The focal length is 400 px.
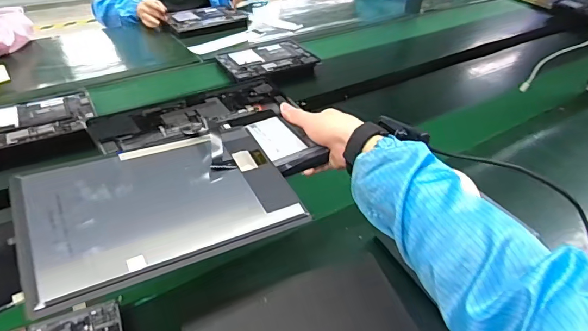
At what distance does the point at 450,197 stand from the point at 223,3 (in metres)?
1.387

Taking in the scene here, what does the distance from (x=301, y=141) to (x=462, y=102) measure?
107.3cm

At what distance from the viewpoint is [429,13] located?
1.621m

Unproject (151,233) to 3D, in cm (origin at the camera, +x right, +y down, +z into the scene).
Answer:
(-13.1, 6.3, 36.5)

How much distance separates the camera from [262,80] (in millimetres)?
596

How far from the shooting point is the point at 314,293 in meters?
0.457

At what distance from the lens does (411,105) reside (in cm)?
149.1

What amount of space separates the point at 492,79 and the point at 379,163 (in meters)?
1.065

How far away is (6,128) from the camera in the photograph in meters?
0.808

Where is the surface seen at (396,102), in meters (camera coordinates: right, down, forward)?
(0.383, -0.233, 1.510)

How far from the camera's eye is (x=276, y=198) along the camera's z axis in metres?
0.418

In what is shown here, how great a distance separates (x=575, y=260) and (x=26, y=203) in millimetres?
465

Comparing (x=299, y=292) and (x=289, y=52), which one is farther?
(x=289, y=52)

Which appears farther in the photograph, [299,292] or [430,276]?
[299,292]

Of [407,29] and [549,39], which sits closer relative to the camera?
[549,39]

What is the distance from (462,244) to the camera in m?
0.345

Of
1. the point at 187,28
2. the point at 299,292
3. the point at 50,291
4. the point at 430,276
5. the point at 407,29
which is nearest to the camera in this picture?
the point at 50,291

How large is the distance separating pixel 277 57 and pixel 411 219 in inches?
32.80

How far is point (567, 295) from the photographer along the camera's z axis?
10.82 inches

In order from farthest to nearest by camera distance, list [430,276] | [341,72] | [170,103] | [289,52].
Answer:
[341,72], [289,52], [170,103], [430,276]

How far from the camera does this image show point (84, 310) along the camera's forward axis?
510mm

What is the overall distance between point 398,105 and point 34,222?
1.348m

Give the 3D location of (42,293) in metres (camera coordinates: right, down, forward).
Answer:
(-0.193, 0.098, 0.302)
